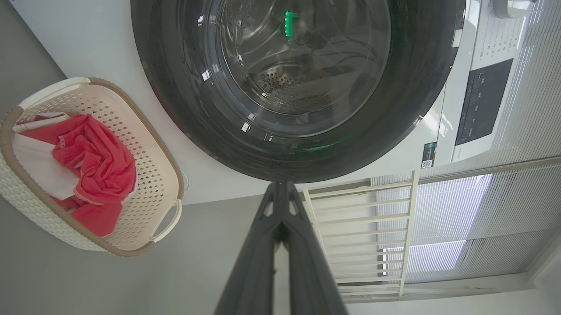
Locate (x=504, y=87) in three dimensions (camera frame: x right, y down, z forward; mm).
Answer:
(431, -160, 390)

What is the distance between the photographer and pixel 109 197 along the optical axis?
35.1 centimetres

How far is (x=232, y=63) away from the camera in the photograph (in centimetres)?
41.7

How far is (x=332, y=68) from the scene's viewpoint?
0.40 metres

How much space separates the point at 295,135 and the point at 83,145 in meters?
0.40

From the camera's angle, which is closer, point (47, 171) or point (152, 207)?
point (47, 171)

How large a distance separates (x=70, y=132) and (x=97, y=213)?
0.16 metres

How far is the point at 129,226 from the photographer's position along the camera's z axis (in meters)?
0.46

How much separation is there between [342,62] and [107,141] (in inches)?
18.15

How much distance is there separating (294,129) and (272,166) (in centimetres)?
9.3

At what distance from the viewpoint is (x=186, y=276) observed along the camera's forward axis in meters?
0.70

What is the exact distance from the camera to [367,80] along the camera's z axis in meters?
0.38

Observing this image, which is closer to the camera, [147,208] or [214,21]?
[214,21]

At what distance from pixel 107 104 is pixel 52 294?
14.35 inches

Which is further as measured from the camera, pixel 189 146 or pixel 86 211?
pixel 189 146

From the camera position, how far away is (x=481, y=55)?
353 millimetres

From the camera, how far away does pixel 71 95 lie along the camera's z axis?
0.35 metres

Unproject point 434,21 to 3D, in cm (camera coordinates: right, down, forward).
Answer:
(21.7, -21.0, 28.9)

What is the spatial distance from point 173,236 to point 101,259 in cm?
23.3

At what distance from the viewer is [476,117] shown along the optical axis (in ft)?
1.38

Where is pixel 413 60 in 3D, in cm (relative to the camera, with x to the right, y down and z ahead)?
(21.2, -17.4, 33.2)
